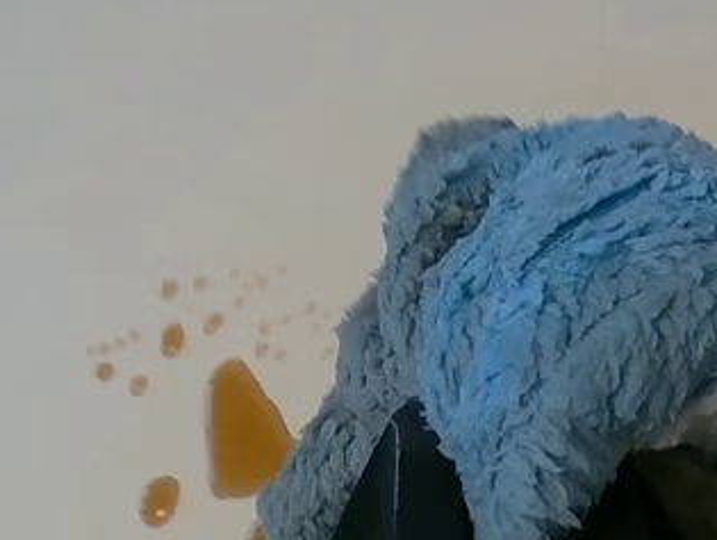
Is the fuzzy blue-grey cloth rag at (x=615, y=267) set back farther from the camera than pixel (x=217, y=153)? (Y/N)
N
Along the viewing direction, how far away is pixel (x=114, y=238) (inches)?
It's about 11.8 in away.
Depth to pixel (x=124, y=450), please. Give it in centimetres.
Approximately 24.0 cm.
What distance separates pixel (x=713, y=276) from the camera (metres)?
About 0.095 m.
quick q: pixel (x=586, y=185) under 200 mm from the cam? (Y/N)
Y
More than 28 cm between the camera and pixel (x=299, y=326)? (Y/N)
N
